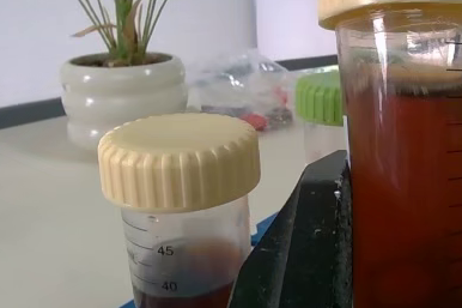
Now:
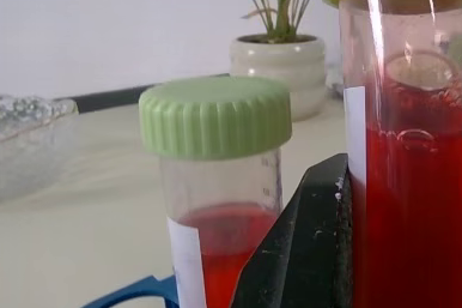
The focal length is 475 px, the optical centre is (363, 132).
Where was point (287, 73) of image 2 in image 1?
[132, 102]
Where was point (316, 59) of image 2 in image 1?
[173, 81]
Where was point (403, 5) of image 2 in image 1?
moved
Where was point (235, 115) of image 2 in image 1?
moved
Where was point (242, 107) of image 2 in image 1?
moved
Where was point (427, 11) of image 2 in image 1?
moved
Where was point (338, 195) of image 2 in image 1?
on the gripper
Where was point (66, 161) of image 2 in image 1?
out of view
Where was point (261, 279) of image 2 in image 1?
on the gripper
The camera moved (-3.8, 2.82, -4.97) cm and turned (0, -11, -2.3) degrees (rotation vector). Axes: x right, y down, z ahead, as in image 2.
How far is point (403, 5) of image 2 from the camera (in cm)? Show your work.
In image 1: it moved, so can't triangulate
Depth by eye ≈ 7.5 cm
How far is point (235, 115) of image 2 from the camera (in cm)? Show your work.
In image 1: it moved, so can't triangulate
Depth by eye ≈ 10.4 cm
